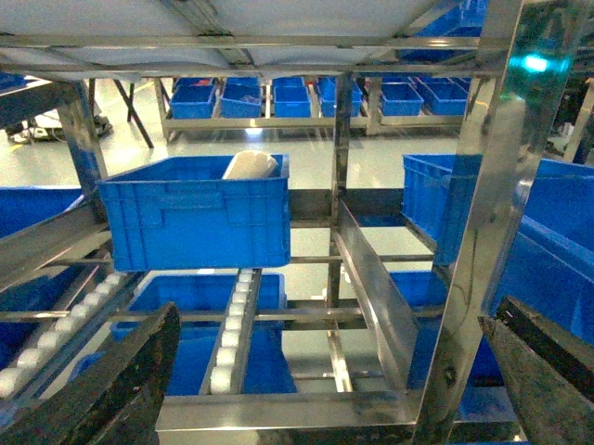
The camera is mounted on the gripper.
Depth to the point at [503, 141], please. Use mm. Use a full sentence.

The point at [503, 141] sits 227 mm from the camera.

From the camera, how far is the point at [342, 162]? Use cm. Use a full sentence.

Measured from the camera, the point at [342, 162] is 99.1 cm away.

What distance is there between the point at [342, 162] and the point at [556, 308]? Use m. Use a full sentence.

The point at [342, 162] and the point at [556, 308] are 0.709 m apart.

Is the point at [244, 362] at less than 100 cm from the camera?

Yep

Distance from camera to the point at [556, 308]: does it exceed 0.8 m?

Nope

